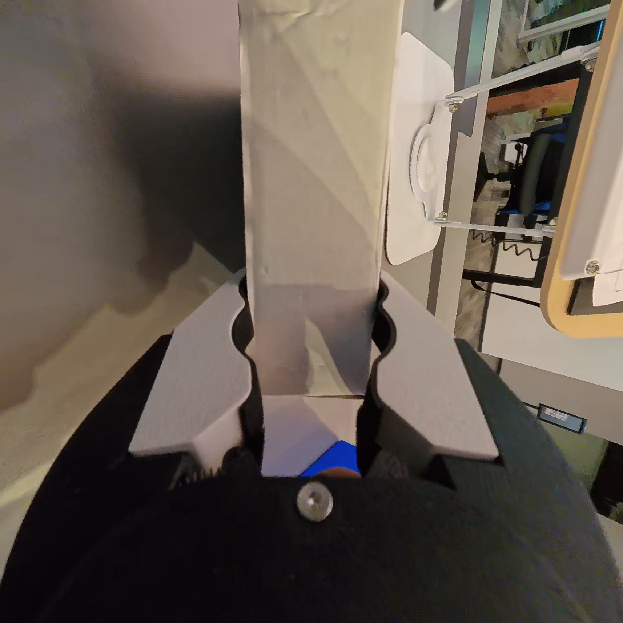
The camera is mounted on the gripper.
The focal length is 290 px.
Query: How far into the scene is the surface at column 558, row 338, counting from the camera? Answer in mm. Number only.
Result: 3851
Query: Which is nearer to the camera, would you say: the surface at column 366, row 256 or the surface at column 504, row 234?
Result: surface at column 366, row 256
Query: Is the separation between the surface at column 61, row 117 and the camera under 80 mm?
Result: nope
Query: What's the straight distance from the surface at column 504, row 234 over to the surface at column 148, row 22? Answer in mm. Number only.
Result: 4594
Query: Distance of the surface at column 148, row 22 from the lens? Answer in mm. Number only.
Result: 127
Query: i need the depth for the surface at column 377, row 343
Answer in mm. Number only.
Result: 109
